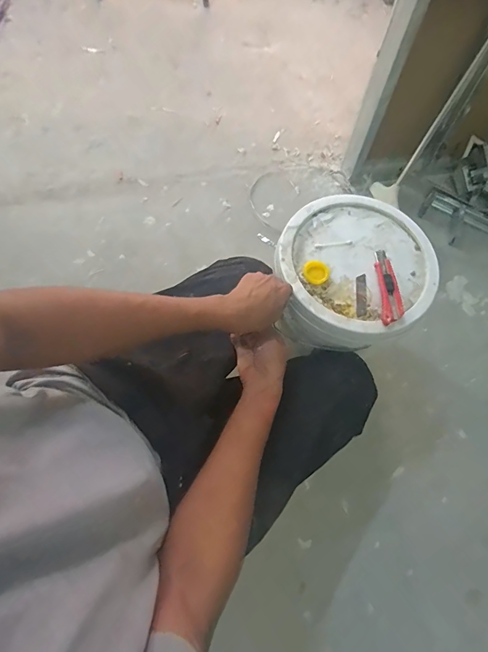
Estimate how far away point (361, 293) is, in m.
0.645
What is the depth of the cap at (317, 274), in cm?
64.4
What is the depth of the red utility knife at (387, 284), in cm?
64.2
